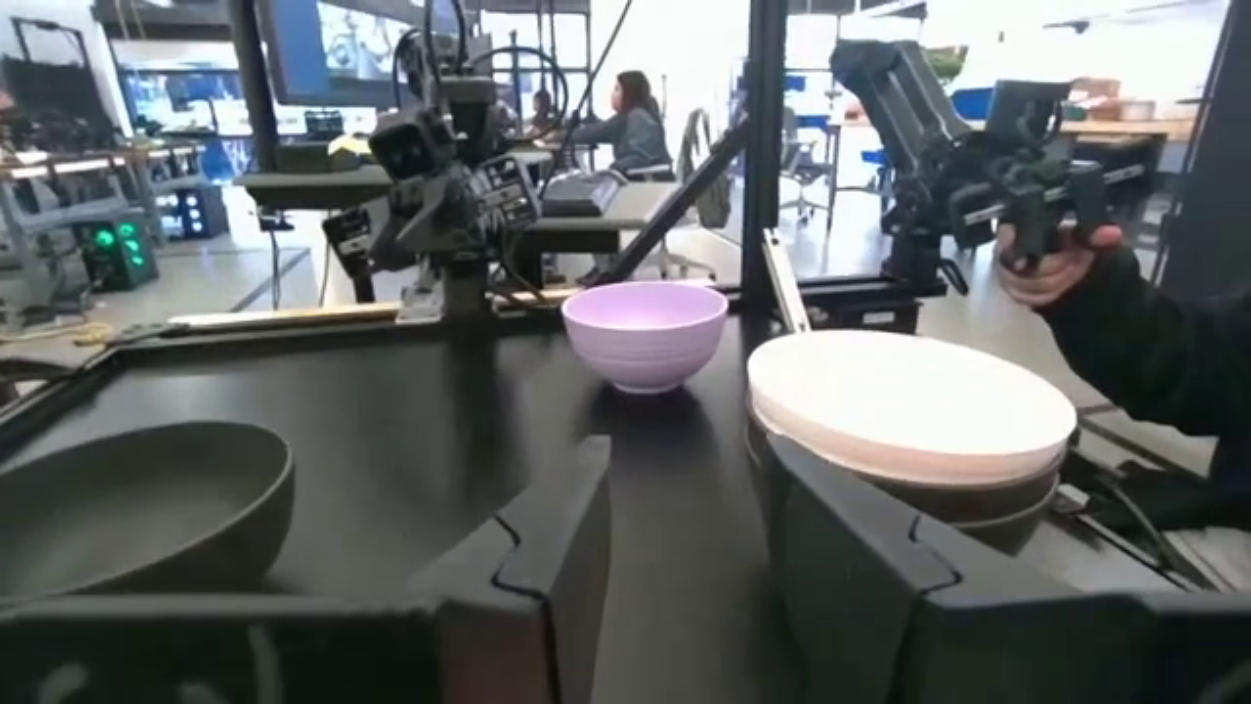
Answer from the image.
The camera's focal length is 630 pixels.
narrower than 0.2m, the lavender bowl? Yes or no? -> yes
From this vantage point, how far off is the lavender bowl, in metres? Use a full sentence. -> Seen from the camera, the lavender bowl lies at a depth of 0.513m.
